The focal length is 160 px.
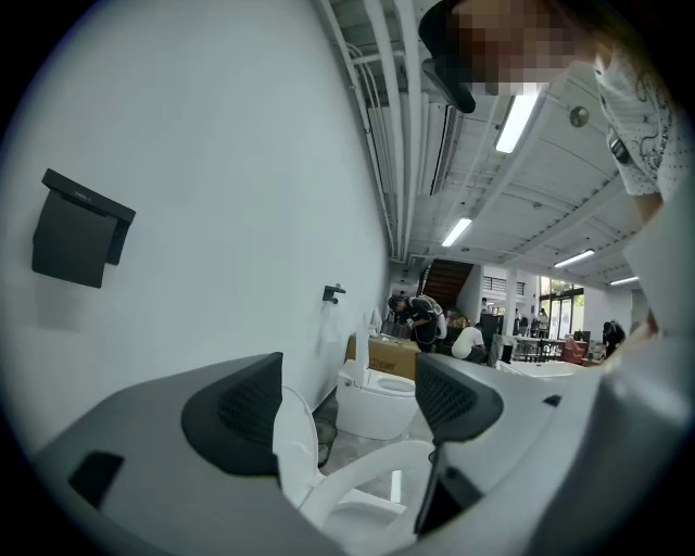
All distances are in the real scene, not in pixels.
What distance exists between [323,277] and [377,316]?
2.58 meters

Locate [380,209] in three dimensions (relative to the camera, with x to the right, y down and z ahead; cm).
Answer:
(51.6, -109.7, 248.0)

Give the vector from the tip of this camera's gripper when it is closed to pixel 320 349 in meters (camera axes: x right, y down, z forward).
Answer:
(-0.205, 0.464, 1.008)

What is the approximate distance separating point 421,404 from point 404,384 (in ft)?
4.72

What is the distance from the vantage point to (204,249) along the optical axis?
0.34 metres

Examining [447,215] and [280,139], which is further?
[447,215]

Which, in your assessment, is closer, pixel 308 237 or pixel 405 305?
pixel 308 237

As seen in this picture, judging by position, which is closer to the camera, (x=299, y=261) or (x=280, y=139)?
(x=280, y=139)

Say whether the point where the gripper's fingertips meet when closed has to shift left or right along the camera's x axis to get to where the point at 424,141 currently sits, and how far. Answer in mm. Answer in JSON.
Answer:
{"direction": "right", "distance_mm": 692}

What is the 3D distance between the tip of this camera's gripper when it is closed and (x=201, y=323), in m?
0.47

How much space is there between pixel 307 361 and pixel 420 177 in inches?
84.28

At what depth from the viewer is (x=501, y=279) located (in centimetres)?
455.1

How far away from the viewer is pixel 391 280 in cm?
525.3

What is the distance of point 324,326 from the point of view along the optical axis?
1126 mm

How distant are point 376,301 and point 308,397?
100.38 inches

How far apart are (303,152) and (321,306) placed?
0.87 metres

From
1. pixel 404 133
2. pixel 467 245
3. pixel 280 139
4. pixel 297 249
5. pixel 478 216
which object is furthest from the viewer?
pixel 467 245

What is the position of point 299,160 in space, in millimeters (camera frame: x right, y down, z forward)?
(-213, -510, 607)

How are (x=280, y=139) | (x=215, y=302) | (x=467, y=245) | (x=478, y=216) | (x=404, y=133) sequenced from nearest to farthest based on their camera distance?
(x=215, y=302), (x=280, y=139), (x=404, y=133), (x=478, y=216), (x=467, y=245)

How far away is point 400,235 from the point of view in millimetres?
3090

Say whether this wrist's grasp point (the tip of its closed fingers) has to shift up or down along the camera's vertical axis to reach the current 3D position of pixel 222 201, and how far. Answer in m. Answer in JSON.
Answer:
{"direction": "up", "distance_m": 0.260}

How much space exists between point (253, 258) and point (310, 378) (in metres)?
0.90

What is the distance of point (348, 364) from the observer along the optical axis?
1.26 meters

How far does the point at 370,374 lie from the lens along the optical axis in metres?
1.26

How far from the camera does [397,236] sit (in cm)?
315.9

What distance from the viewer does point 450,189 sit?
1.98 m

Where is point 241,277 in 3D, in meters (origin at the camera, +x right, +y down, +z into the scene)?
(-0.336, 0.000, 0.464)
